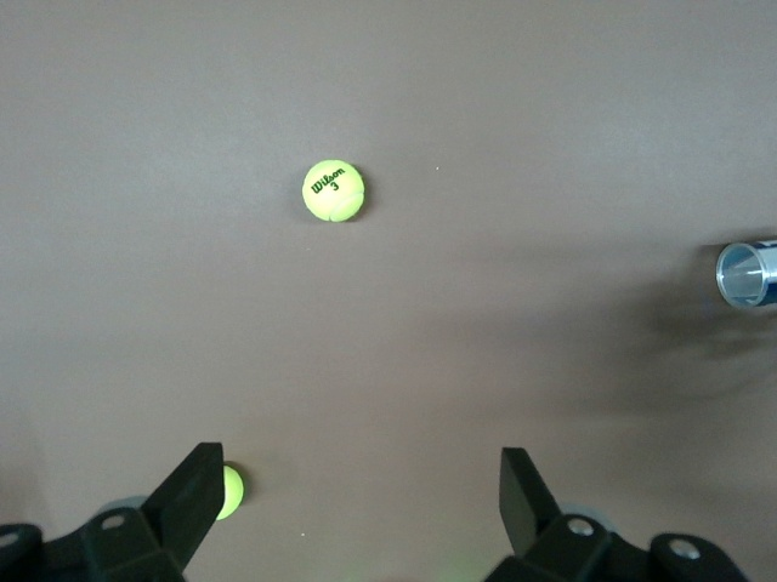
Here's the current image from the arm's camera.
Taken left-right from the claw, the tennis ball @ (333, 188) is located 53 mm to the left.
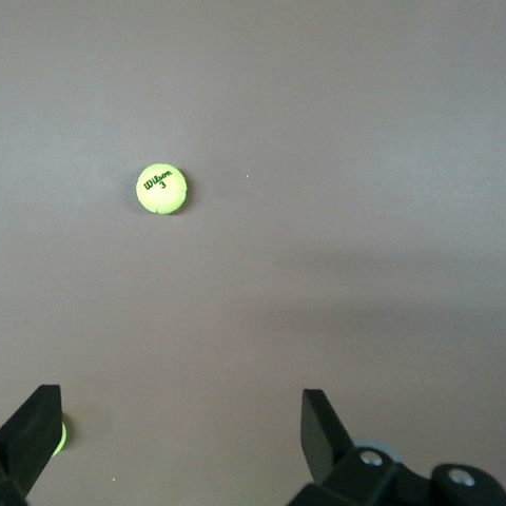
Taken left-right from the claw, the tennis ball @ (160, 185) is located 52 mm to the left.
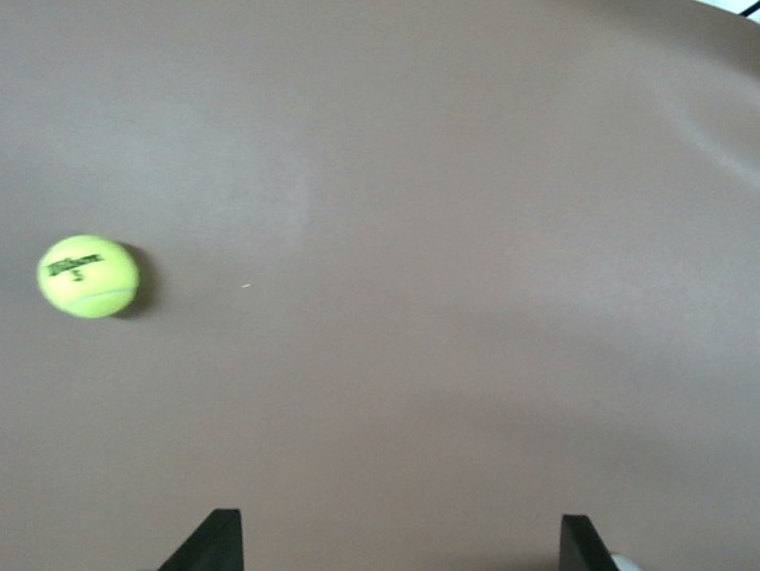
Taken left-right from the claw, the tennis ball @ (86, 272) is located 269 mm to the left.
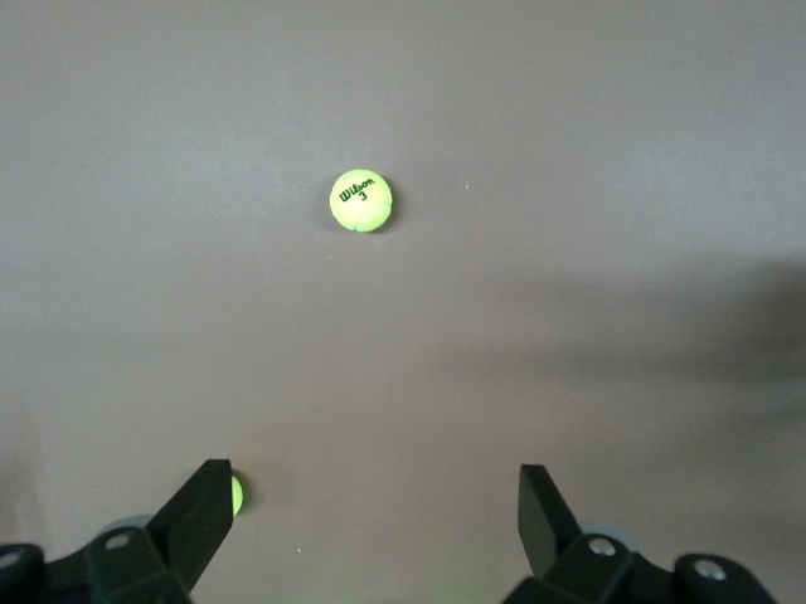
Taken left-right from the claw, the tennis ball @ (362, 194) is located 38 mm to the left.
